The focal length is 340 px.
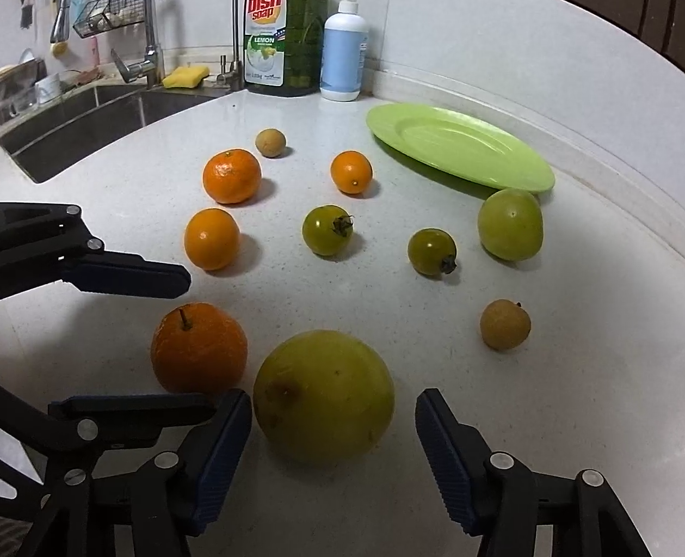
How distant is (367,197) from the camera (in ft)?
0.828

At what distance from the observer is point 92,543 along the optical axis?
37 mm

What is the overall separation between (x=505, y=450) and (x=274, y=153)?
279 millimetres

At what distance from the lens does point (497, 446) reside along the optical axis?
12.6 centimetres

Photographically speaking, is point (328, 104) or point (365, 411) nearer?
point (365, 411)

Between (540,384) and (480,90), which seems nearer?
(540,384)

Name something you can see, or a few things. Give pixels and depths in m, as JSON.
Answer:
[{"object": "lime plate", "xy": [460, 147], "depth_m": 0.348}, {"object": "yellow-green fruit", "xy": [322, 398], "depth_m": 0.090}]

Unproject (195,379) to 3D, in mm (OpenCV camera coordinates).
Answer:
(-54, 36, 110)

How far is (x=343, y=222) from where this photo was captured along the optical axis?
186 millimetres

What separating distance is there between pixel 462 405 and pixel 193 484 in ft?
0.397

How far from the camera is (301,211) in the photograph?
230mm

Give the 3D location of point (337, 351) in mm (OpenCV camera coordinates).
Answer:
(-1, 22, 101)

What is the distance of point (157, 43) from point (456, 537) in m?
0.868

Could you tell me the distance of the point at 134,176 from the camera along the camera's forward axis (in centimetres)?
25.6

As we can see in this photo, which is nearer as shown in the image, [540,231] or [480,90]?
[540,231]

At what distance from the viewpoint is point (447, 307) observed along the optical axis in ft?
0.598

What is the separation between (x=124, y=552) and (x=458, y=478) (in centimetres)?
12.6

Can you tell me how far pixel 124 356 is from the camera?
13.7 centimetres
